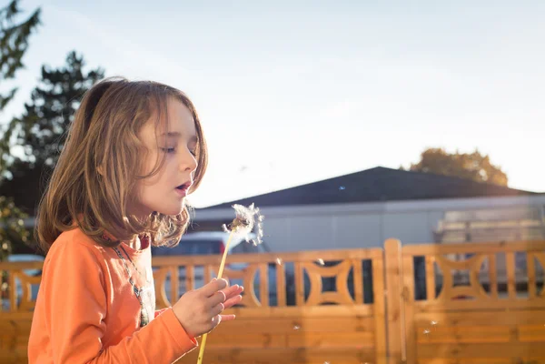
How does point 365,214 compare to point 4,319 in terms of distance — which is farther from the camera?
point 365,214

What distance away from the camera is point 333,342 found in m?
4.14

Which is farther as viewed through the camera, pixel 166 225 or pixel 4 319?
pixel 4 319

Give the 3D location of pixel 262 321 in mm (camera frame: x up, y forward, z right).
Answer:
(-927, 4207, -63)

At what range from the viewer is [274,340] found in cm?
421

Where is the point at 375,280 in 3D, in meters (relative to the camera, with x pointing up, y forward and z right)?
(-0.63, 4.07, 0.66)

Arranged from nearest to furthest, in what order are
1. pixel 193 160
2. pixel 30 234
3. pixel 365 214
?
pixel 193 160
pixel 365 214
pixel 30 234

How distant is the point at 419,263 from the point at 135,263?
23.6 ft

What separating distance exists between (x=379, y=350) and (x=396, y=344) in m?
0.12

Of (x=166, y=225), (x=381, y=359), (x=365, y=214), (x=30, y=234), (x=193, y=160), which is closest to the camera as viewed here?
(x=193, y=160)

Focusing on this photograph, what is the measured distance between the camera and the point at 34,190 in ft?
74.8

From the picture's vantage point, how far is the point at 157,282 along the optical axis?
4.30 metres

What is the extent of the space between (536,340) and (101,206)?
3.64 meters

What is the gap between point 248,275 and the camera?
4.20 metres

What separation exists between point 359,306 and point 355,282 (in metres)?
0.16

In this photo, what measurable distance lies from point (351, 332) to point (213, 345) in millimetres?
936

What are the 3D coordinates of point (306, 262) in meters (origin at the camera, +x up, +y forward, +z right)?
(-0.53, 4.18, 0.23)

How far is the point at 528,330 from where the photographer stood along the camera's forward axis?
13.5 ft

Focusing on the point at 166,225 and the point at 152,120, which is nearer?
the point at 152,120

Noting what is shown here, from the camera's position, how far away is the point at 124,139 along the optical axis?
118cm

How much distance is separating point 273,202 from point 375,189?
1.60 metres

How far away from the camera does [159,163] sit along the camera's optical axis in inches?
45.2

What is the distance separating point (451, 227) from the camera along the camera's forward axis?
32.4 ft
